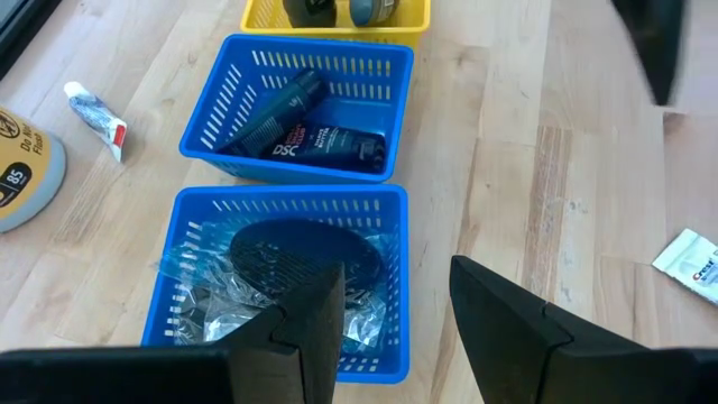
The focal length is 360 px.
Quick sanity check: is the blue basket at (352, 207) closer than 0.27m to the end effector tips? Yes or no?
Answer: Yes
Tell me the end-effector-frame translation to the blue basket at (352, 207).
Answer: Left by 0.017m, down by 0.027m, forward by 0.129m
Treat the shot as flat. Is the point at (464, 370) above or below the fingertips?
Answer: Below
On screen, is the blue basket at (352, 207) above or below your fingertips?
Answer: Above
